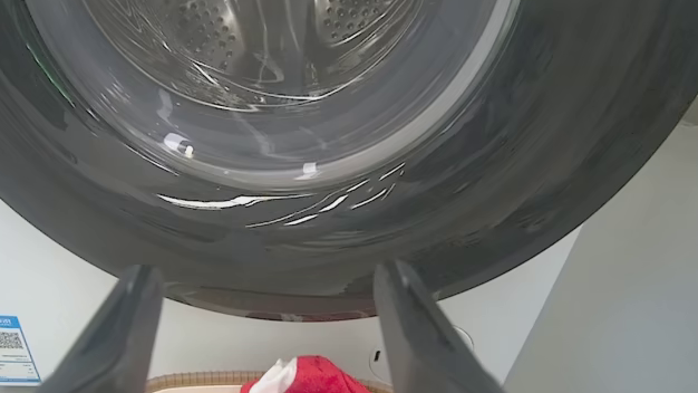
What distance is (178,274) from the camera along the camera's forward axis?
1.414 ft

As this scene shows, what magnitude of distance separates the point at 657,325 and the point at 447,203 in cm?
53.9

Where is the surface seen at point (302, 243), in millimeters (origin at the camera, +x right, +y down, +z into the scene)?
(-37, 38, 434)

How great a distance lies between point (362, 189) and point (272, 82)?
0.112 metres

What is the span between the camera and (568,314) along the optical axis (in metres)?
0.797

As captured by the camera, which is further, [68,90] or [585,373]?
[585,373]

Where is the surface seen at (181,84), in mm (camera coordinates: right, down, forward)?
(-132, -88, 415)

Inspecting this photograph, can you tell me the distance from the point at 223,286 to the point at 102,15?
0.230 metres

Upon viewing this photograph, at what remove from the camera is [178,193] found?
0.403 metres

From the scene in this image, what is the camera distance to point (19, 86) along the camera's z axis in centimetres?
34.0

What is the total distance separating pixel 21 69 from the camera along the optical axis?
33.9cm

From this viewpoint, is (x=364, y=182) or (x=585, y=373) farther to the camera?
(x=585, y=373)

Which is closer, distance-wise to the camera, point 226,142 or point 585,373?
point 226,142

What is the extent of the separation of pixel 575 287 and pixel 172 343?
59.0 cm

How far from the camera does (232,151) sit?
42.7 centimetres

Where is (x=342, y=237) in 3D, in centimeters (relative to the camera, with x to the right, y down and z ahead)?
(-0.6, 3.3, 43.5)

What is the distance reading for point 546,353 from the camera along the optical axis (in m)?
0.734

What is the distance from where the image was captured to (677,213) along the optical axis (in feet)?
3.398

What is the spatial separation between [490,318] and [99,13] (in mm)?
458

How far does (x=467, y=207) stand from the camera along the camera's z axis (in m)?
0.416

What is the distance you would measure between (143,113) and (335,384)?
26.6 cm
